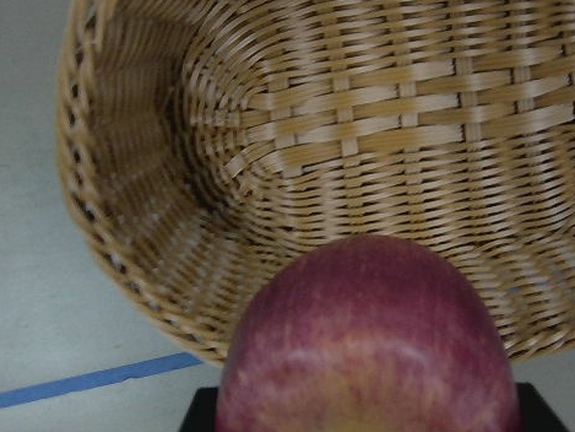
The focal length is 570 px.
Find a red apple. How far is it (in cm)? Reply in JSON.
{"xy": [368, 383], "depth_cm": 11.6}
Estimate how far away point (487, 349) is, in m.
0.129
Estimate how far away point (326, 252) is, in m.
0.149
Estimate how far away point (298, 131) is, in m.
0.297
